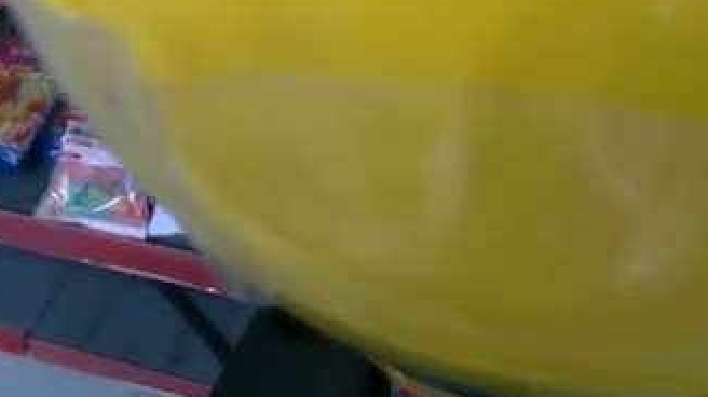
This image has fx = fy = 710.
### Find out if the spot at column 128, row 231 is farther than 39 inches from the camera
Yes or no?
No

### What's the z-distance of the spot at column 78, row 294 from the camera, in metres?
Roughly 1.226 metres.

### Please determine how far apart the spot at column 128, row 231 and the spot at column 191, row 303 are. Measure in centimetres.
I'd say 41.0 centimetres.

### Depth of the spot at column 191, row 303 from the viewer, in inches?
Somewhere near 46.3 inches.

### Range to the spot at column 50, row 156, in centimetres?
I'd say 84.7 centimetres.

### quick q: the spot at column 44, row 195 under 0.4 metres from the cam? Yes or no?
No

